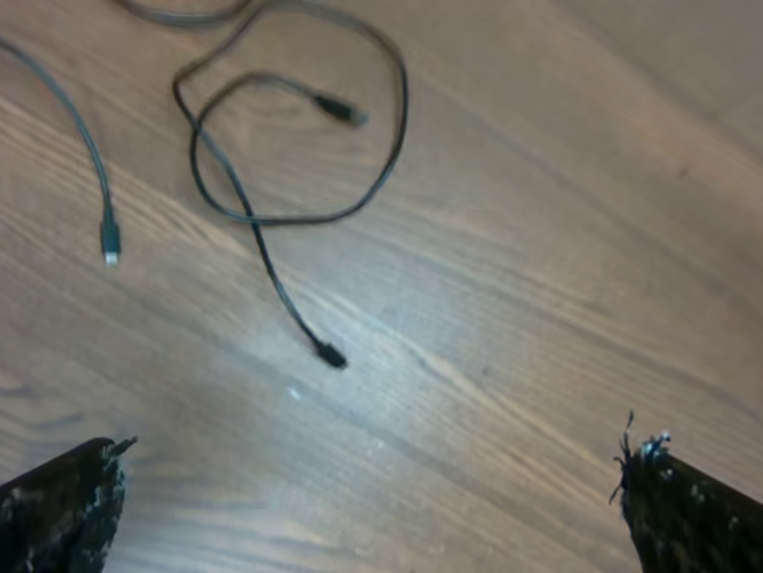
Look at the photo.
(1) I want to know the distance between the gripper fingertips and the small plug seen at [344, 112].
A: 81.5 centimeters
B: 173.1 centimeters
C: 38.4 centimeters
D: 367.6 centimeters
Solution: C
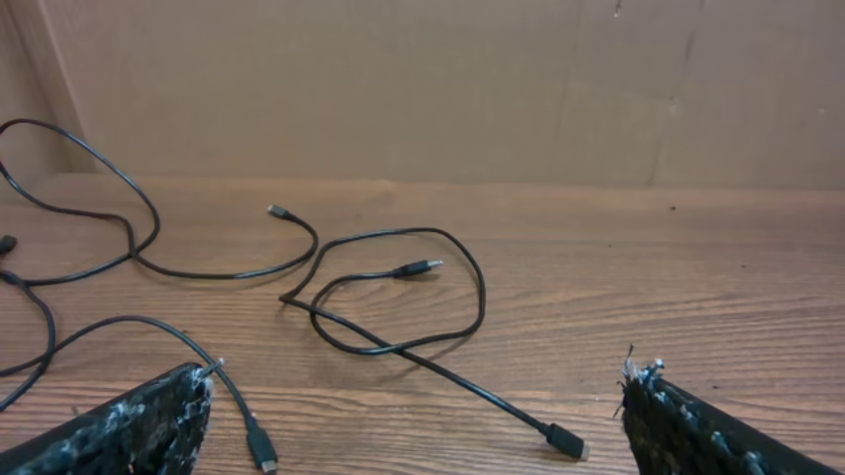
(2) I want to know the distance between the gripper fingertips and the small plug seen at [564, 441].
A: 19.8 centimeters
B: 4.9 centimeters
C: 2.4 centimeters
D: 9.8 centimeters
Solution: A
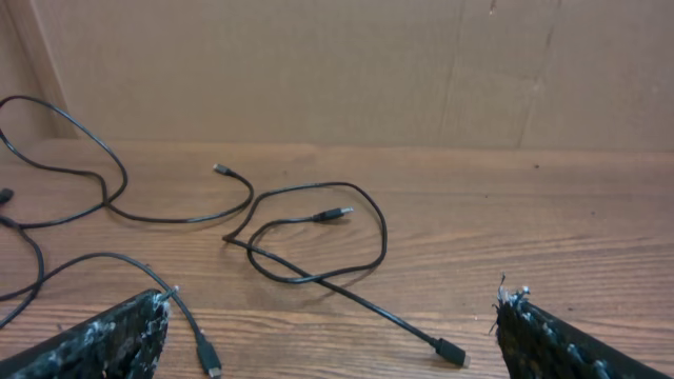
(3) I want to know the distance between the gripper fingertips and the small plug seen at [338, 212].
A: 17.2 centimeters
B: 9.2 centimeters
C: 32.2 centimeters
D: 60.5 centimeters
Solution: C
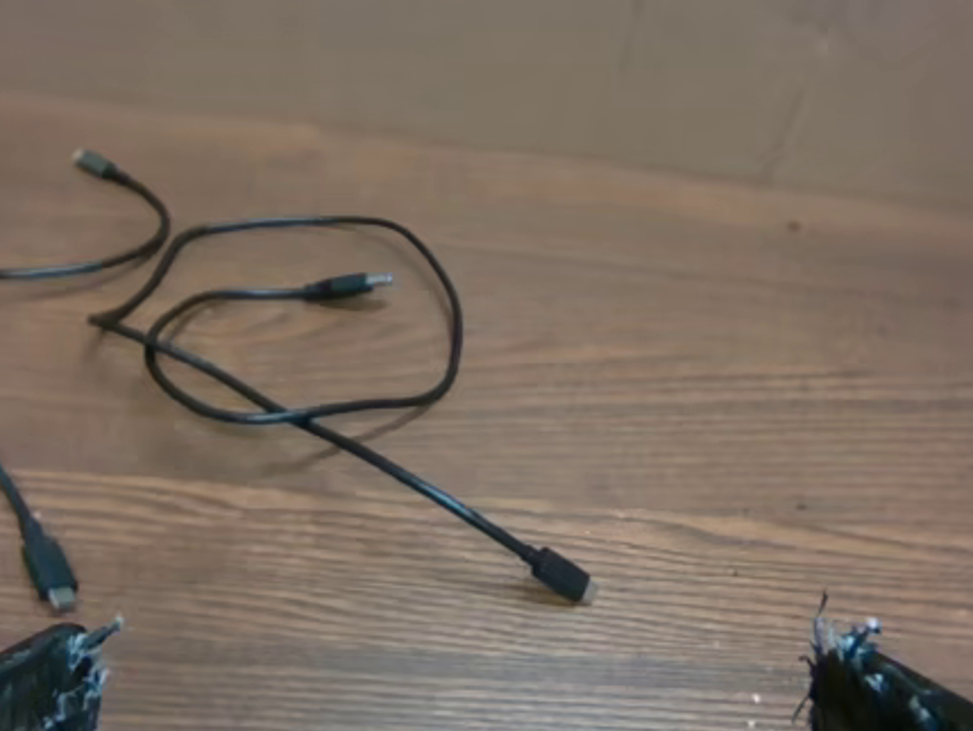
(4) I want to know the distance between the gripper fingertips and the small plug seen at [53, 580].
A: 21.1 centimeters
B: 13.5 centimeters
C: 32.8 centimeters
Solution: A
